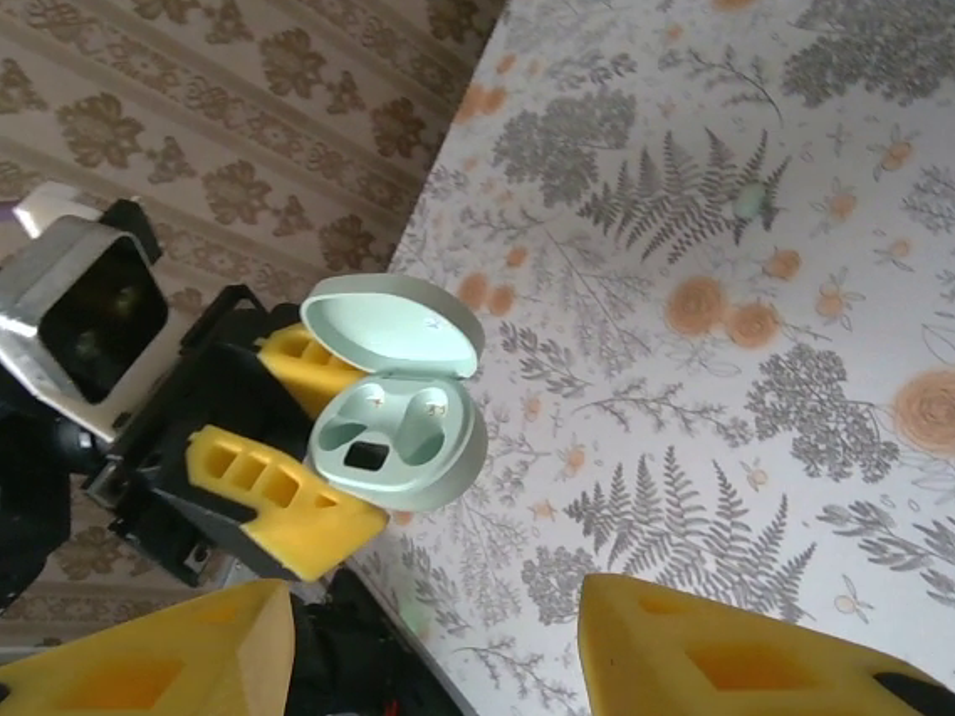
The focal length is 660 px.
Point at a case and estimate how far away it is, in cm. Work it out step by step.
Position in the image: (398, 440)
Opposite edges: (391, 275), (396, 508)
Apparent span = √((396 - 391)² + (508 - 275)²) = 233 px
Physical span ≈ 6.4 cm
Distance = focal length × physical span / apparent span = 660 × 6.4 / 233 = 18.1 cm
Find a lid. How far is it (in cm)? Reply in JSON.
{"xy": [383, 322], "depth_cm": 19.2}
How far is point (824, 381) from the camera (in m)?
0.352
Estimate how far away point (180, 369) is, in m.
0.232
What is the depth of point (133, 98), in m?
0.594
